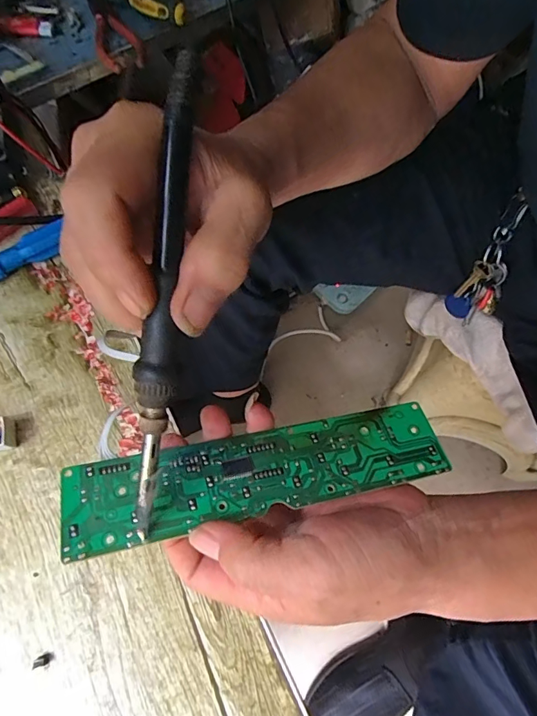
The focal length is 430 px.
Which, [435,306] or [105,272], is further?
[435,306]

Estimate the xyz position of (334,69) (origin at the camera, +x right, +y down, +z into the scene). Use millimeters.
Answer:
(48, -208, 313)

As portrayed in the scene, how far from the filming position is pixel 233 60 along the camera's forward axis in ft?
2.618

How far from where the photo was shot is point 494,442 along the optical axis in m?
0.692

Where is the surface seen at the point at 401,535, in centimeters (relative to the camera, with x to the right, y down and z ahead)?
(6.2, 8.3, 20.2)

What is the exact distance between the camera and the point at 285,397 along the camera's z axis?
2.659 ft

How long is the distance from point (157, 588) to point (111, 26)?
0.572 meters

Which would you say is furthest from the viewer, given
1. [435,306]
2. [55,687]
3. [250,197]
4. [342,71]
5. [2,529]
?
[435,306]

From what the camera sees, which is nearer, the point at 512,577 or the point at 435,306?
the point at 512,577

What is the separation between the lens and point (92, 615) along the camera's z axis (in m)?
0.261

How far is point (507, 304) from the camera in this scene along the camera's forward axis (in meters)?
0.464

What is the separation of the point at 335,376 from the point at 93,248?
0.712m

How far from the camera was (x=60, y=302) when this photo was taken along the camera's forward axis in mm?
341

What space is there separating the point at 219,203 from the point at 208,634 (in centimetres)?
24.2

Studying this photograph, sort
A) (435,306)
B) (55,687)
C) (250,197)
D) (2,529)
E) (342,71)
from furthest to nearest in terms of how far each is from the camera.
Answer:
1. (435,306)
2. (342,71)
3. (2,529)
4. (55,687)
5. (250,197)

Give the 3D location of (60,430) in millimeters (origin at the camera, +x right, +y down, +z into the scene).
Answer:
(-145, 51, 303)

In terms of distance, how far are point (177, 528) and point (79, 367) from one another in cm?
16.2

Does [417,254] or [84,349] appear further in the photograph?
[417,254]

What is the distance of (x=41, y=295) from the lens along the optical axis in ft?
1.127

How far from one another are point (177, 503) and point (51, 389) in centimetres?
15.3

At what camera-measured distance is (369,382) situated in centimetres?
83.4

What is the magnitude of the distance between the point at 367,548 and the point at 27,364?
0.877 feet

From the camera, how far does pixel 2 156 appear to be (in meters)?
0.349
